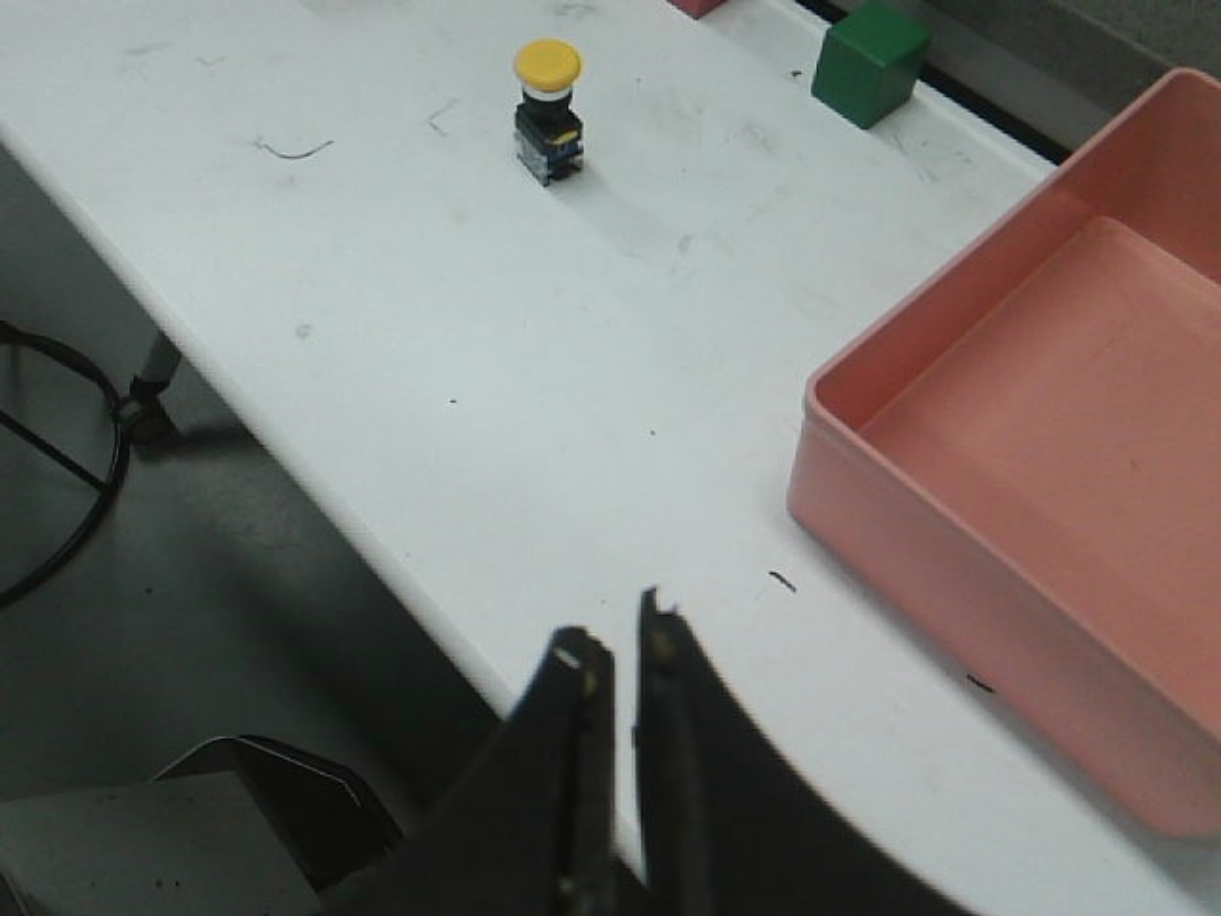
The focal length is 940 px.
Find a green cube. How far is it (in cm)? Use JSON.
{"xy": [870, 58], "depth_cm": 57.3}
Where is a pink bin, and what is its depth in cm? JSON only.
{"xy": [1012, 449], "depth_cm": 48.6}
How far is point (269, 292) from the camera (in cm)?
52.7
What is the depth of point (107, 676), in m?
1.210
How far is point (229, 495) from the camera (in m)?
1.342
